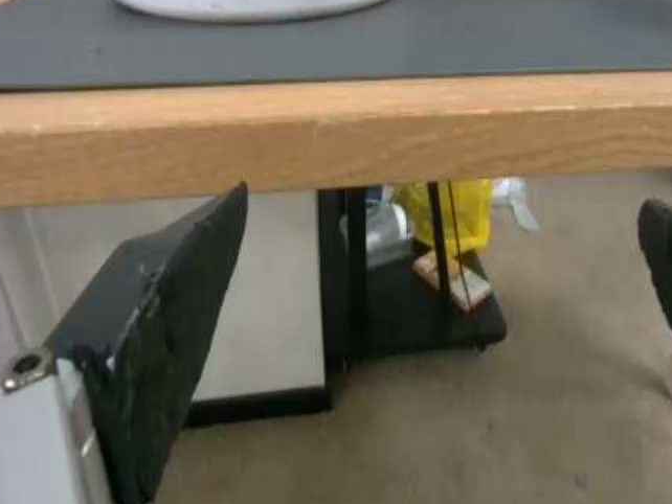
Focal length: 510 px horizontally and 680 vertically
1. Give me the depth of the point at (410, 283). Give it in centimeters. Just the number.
137.4
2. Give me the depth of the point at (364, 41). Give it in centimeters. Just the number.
26.4
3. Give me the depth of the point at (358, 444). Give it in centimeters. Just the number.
108.7
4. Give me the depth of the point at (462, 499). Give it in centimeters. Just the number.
98.0
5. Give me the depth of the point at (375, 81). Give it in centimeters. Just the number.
22.6
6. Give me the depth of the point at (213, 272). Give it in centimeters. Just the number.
11.9
